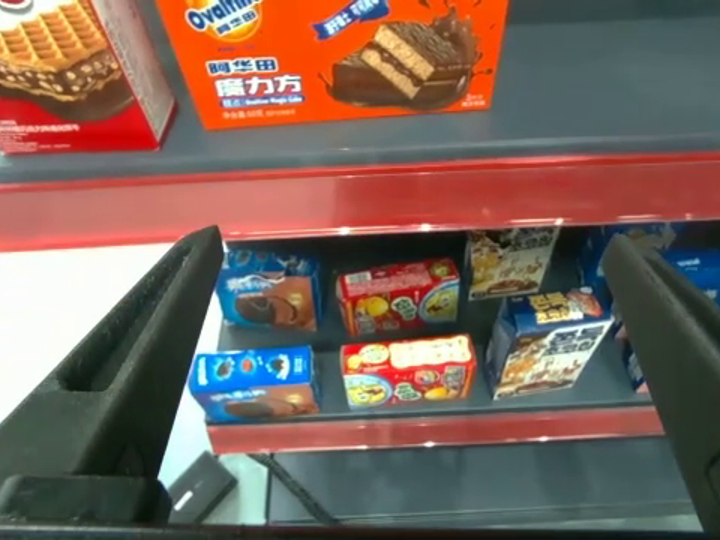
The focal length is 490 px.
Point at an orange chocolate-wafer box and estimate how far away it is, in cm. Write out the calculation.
Position in the image: (332, 60)
Opposite edges: (180, 64), (498, 64)
Size in the image = 498 - 180 = 318 px
Actual size ≈ 17.3 cm
Distance = focal length * actual size / size in the image = 490 * 17.3 / 318 = 26.7 cm
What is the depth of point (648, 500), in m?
0.866
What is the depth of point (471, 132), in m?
0.282
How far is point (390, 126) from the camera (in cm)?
28.9
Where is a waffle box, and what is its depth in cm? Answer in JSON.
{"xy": [51, 75], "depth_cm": 24.5}
